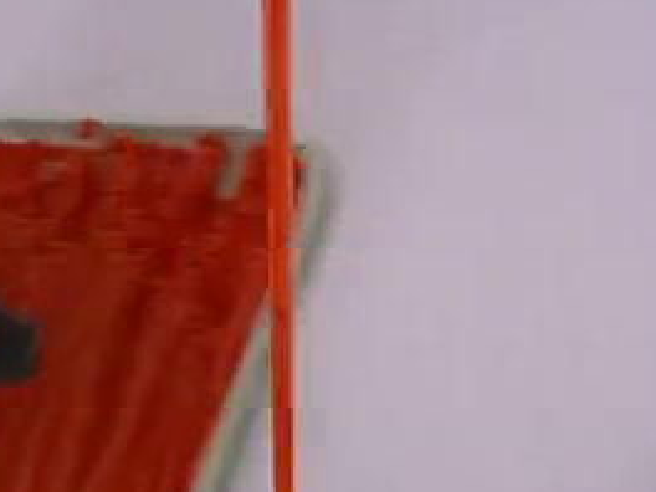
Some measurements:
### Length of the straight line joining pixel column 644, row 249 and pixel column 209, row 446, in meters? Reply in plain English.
The 3D distance between pixel column 644, row 249 and pixel column 209, row 446 comes to 0.159 m.

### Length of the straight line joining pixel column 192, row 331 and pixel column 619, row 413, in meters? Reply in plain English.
The 3D distance between pixel column 192, row 331 and pixel column 619, row 413 comes to 0.155 m.

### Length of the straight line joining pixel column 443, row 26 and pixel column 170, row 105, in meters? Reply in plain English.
The 3D distance between pixel column 443, row 26 and pixel column 170, row 105 comes to 0.132 m.

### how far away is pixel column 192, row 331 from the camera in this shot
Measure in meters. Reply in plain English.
The camera sees pixel column 192, row 331 at a depth of 0.361 m.

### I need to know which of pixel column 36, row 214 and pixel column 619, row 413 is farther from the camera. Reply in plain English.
As for pixel column 36, row 214 and pixel column 619, row 413, the farther away is pixel column 36, row 214.

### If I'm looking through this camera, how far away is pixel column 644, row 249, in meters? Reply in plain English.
The camera is separated from pixel column 644, row 249 by 0.311 m.

